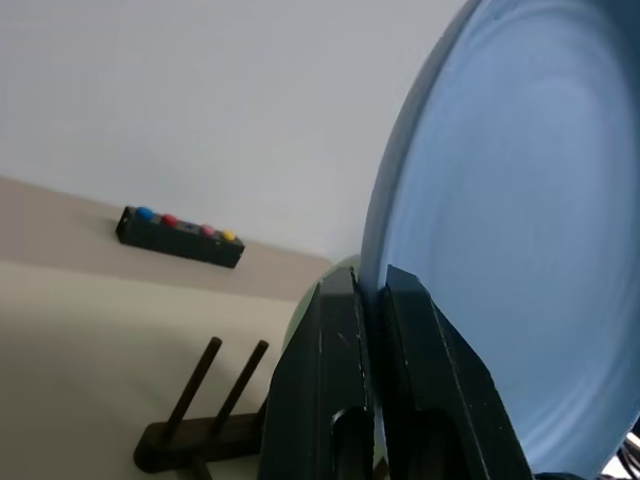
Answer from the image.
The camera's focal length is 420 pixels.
I want to know how far the spot at pixel (625, 399) is from the camera.
19.2cm.
I want to know how far the spot at pixel (555, 256) is from the camera.
15.7cm.
I want to know how far the spot at pixel (228, 258) is from the camera.
58.2cm.
I want to know how far the spot at pixel (605, 238) is from the camera.
17.9cm.
I want to know how far the spot at pixel (639, 90) is from the camera.
16.4cm.
I want to know how far the spot at pixel (484, 256) is from the camera.
13.4cm.
What's the range from the camera to the spot at pixel (465, 83)?
11.5cm.
